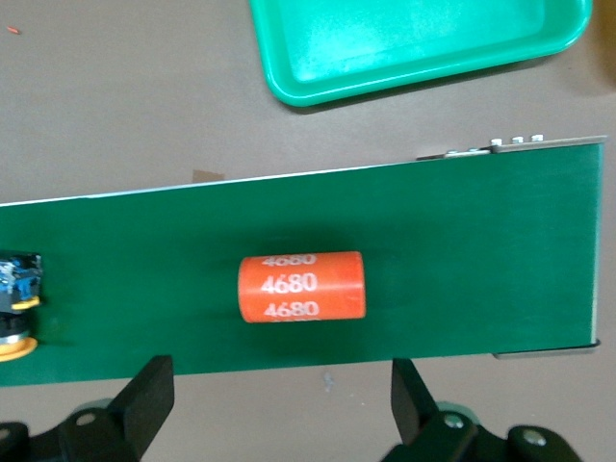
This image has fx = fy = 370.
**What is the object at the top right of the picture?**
A green plastic tray.

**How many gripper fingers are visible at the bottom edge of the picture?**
Two gripper fingers are visible.

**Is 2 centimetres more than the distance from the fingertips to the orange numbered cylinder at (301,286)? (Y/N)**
N

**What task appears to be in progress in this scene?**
The gripper appears to be positioned to pick up an item from a conveyor belt.

